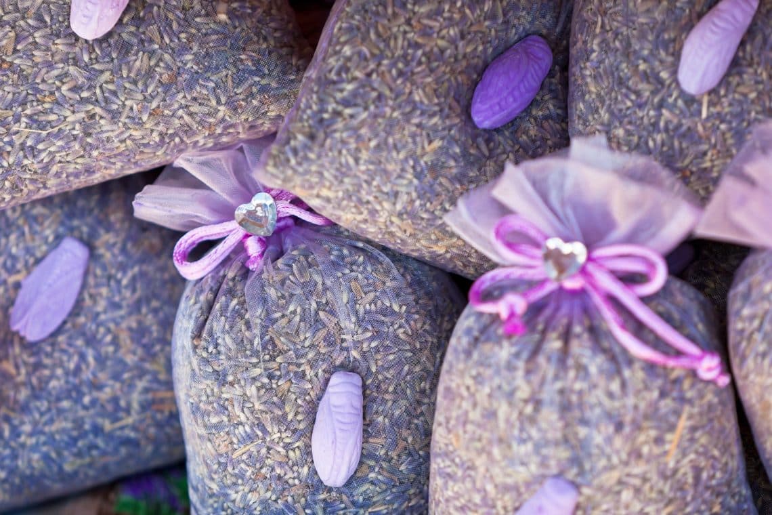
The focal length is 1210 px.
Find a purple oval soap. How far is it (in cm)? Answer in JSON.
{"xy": [339, 429], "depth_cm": 39.6}
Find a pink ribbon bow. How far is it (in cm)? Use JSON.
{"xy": [596, 291], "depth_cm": 34.8}
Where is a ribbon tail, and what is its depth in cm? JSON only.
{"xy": [661, 330], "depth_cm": 34.1}
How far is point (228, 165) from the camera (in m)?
0.430
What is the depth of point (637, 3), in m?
0.372
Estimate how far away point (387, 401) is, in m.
0.408
